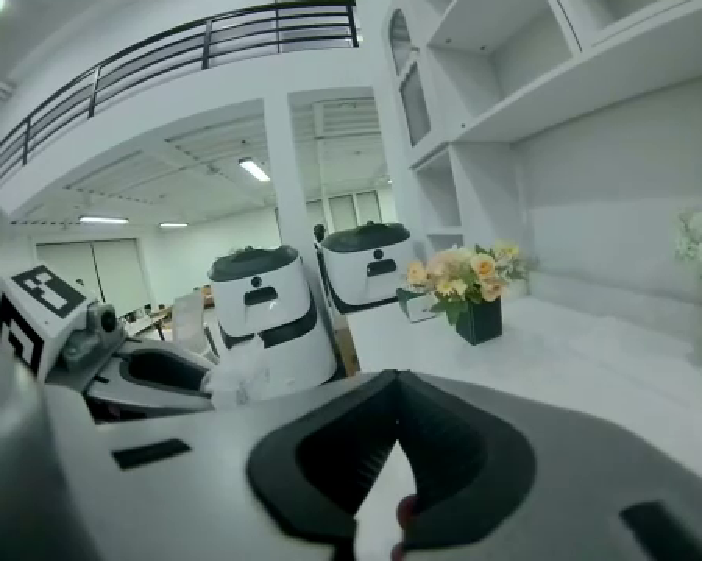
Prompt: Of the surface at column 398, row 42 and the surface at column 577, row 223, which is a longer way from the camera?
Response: The surface at column 398, row 42

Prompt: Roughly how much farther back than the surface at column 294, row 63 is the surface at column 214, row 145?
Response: 119.0 cm

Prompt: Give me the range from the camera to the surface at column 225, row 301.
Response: 122.2 cm

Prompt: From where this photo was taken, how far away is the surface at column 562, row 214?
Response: 46.7 cm

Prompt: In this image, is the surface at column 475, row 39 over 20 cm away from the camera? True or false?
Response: True

